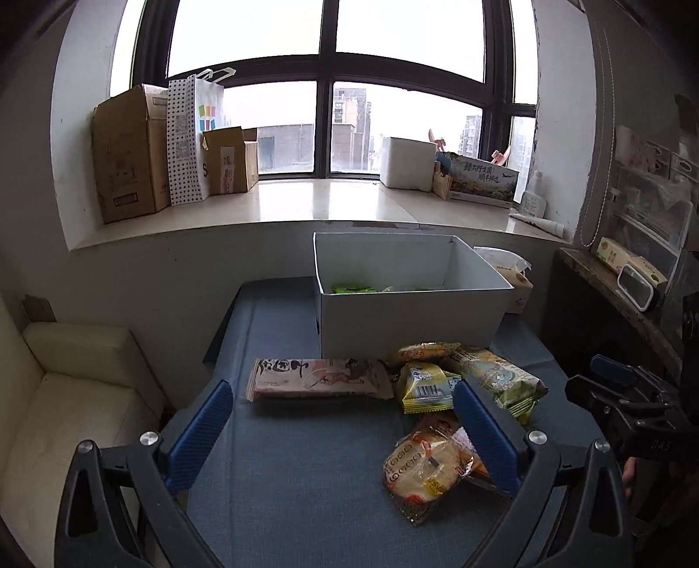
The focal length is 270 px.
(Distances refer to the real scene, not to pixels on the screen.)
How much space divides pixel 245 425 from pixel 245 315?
0.731 feet

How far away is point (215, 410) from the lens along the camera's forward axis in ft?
0.296

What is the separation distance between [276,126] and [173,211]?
529 mm

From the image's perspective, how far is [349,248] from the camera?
0.497m

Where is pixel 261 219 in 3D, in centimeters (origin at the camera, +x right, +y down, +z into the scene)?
(-16.8, -16.9, 50.7)

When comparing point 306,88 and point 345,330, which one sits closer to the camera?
point 345,330

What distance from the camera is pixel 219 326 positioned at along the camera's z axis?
0.612 meters

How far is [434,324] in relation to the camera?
1.187ft

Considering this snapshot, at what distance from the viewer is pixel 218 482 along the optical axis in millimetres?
218

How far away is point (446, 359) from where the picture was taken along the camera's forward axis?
1.118ft

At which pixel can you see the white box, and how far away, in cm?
(411, 314), 34.4 cm

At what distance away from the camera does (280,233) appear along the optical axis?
0.510 meters

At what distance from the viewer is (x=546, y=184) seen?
0.661m

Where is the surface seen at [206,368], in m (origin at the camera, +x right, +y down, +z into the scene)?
(-0.403, 0.192, 0.693)

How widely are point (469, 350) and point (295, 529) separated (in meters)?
0.310

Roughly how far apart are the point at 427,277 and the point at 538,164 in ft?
2.241

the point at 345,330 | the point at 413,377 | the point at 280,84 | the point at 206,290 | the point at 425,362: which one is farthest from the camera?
the point at 280,84

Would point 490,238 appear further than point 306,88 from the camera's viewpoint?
No
